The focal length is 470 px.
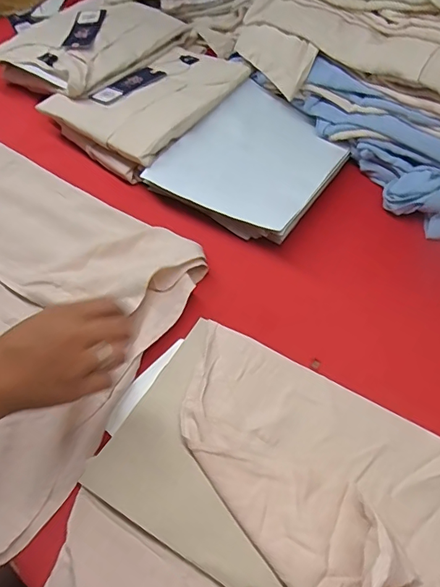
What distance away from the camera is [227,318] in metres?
0.523

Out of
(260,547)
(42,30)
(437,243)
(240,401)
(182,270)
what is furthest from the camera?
(42,30)

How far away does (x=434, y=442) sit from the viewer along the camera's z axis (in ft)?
1.417

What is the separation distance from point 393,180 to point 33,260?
0.463 metres

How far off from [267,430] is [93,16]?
74.3 cm

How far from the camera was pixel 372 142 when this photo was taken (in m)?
0.607

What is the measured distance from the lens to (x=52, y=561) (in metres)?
0.403

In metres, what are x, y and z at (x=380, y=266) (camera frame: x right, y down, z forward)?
(0.195, -0.033, 0.572)

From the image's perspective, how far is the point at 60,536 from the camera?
41.3 centimetres

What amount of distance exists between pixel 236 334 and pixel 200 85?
0.399 m

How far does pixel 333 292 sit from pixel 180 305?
0.593 ft

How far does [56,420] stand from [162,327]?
14.0 cm

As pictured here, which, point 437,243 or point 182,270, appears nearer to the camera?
point 182,270

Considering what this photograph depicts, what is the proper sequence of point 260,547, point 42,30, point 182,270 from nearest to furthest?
point 260,547, point 182,270, point 42,30

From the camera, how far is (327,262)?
57.2cm

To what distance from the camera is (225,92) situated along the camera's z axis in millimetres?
689

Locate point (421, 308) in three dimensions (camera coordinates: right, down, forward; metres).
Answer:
(0.234, 0.018, 0.544)

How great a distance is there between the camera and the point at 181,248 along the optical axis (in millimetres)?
564

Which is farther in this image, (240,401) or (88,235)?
(88,235)

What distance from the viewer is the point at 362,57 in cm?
57.5

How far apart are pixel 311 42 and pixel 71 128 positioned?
352mm

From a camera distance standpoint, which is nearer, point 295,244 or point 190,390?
point 190,390

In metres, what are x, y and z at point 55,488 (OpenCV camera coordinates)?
(-0.149, 0.177, 0.428)
